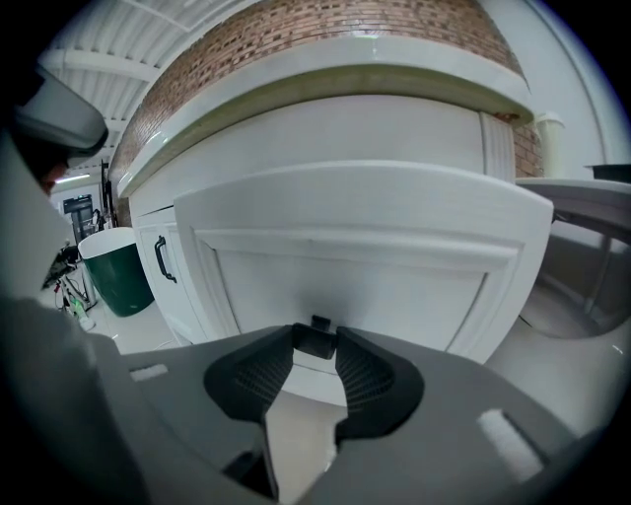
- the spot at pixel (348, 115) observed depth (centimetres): 10.6
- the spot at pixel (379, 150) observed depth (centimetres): 11.1
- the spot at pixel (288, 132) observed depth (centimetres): 12.5
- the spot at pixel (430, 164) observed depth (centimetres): 10.2
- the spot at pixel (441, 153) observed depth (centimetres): 9.5
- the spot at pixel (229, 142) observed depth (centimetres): 14.5
